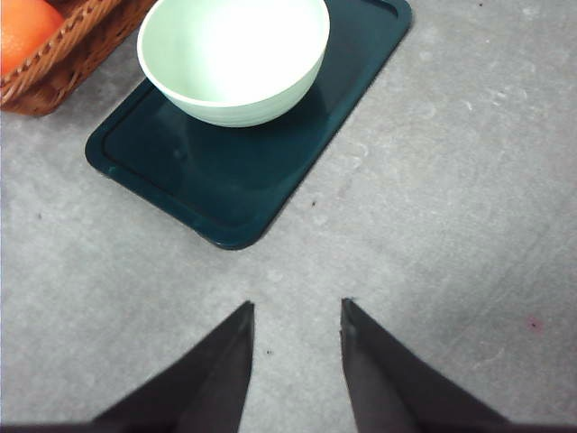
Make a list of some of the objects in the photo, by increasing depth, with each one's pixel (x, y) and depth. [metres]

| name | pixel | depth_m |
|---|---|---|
| orange fruit | [25, 24] | 0.302 |
| dark green tray | [227, 185] | 0.302 |
| brown wicker basket | [90, 30] | 0.309 |
| light green bowl | [233, 63] | 0.335 |

